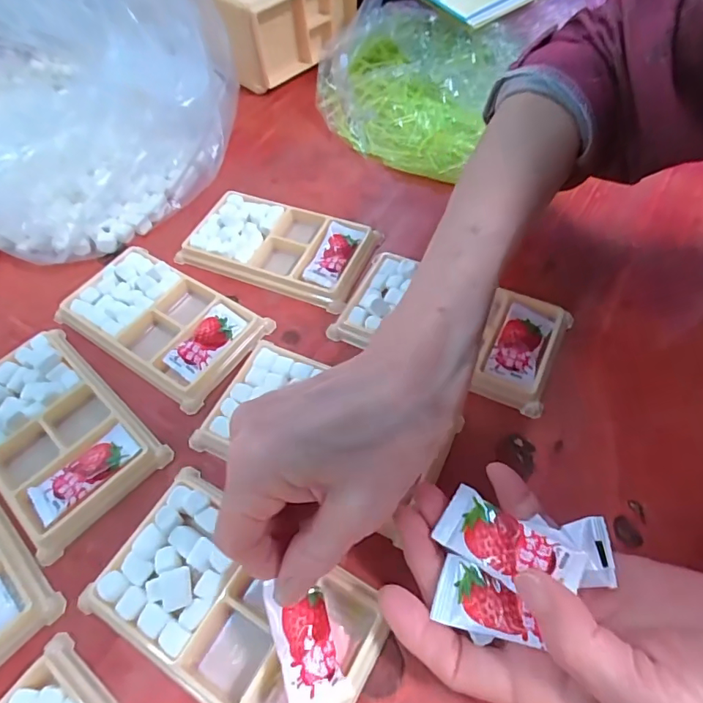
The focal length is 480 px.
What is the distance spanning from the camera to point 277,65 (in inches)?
18.86

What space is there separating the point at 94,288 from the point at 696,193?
1.478 feet

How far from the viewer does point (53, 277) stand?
366 mm

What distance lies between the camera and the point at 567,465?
25.9 cm

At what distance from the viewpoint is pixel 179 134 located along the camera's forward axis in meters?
0.39

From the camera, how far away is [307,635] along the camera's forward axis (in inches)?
7.88

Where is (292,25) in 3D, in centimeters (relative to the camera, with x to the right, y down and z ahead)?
(-5.7, -31.2, 46.4)

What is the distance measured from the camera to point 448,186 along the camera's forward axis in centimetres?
39.4

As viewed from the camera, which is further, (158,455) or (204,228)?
(204,228)

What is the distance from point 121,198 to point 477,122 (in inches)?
11.38

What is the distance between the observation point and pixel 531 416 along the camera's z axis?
0.906ft

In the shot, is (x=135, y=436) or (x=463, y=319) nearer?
(x=463, y=319)

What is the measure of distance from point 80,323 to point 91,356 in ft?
0.09

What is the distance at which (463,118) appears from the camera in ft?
1.32

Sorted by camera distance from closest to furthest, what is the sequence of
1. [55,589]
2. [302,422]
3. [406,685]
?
[302,422], [406,685], [55,589]

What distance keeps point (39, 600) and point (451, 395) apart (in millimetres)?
221

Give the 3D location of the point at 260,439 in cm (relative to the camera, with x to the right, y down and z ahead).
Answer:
(-3.3, 3.2, 17.3)

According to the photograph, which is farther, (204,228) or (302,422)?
(204,228)

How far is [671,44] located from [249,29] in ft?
1.18

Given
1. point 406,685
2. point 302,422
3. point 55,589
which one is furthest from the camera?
point 55,589

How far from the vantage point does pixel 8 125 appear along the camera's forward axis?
0.35 m

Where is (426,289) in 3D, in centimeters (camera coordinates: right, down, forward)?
(3.2, -2.7, 20.8)

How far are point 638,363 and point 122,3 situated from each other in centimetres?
48.6
